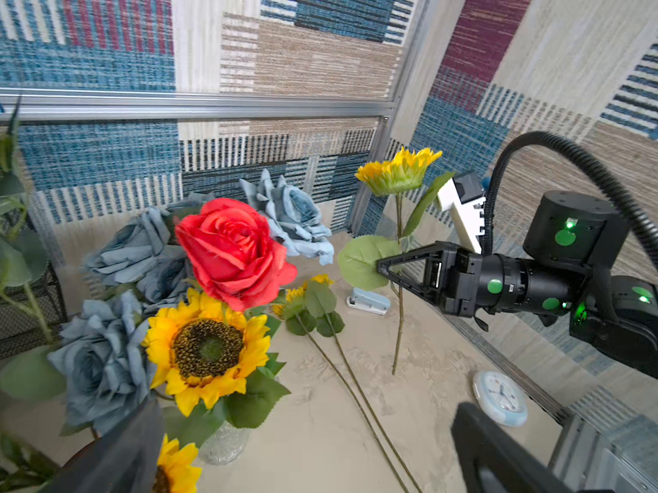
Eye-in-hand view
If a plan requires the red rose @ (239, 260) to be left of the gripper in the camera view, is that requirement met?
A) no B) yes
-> B
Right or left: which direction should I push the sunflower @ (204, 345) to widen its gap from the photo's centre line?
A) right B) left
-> B
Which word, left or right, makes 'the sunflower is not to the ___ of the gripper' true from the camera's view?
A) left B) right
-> B
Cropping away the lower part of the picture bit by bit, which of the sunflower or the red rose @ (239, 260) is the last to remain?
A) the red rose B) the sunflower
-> A
